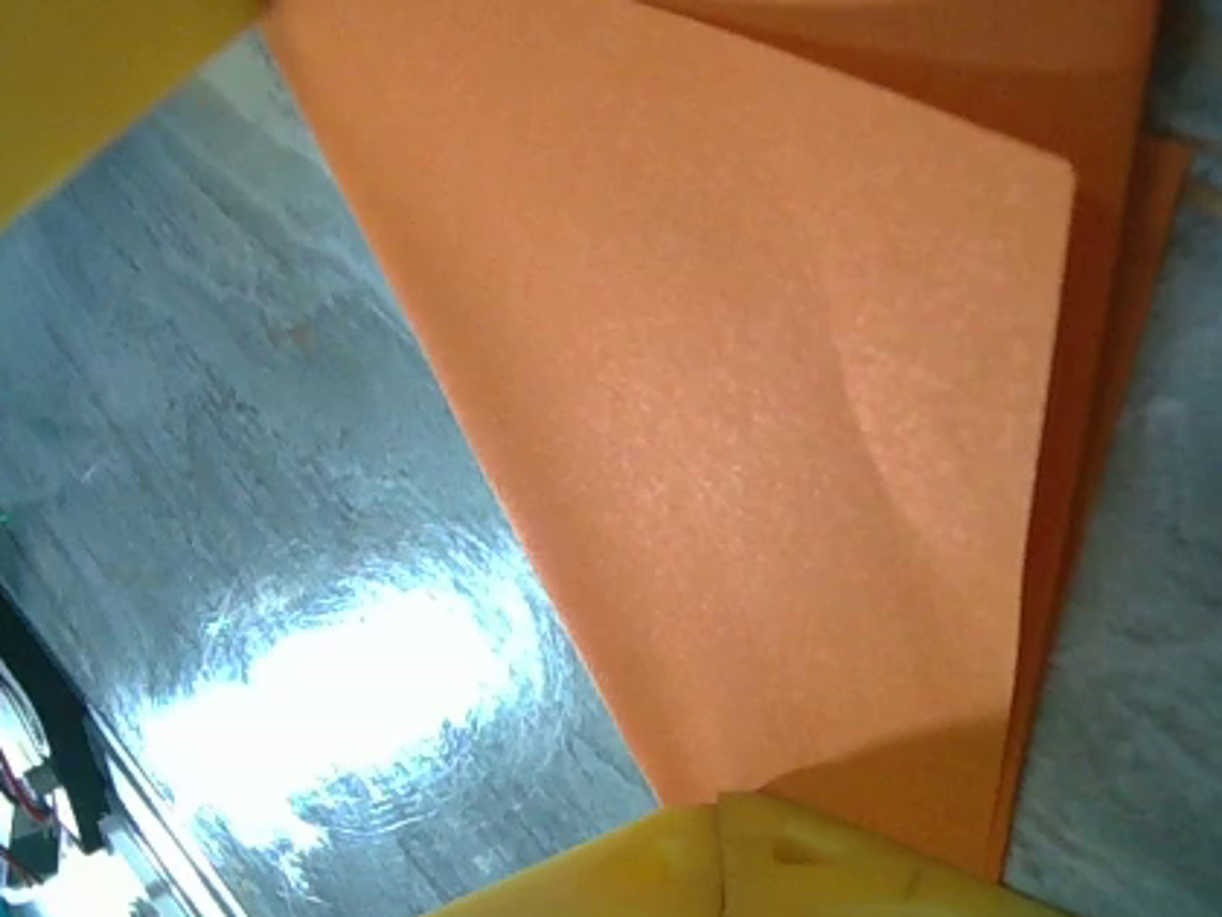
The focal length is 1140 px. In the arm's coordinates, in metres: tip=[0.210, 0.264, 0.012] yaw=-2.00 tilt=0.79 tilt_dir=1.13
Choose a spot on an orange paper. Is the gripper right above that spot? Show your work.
Orange paper: at (740, 359)
Where the gripper would land: (741, 845)
Error right in the picture: about 0.002 m
Error up in the picture: about 0.044 m
Picture right, in the arm's axes = (cos(yaw), sin(yaw)) = (cos(-2.00), sin(-2.00)) = (-0.416, -0.909)
Picture up, in the arm's axes = (-sin(yaw), cos(yaw)) = (0.909, -0.416)
Move = error right * picture right + error up * picture up = 0.002 * (-0.416, -0.909) + 0.044 * (0.909, -0.416) = (0.039, -0.020) m
Target = tip + move = (0.210, 0.264) + (0.039, -0.020) = (0.249, 0.244) m
Length of the move = sqrt(0.039^2 + (-0.020)^2) = 0.044 m
Lined up (within 0.02 m)? 0.044 >= 0.02, so no
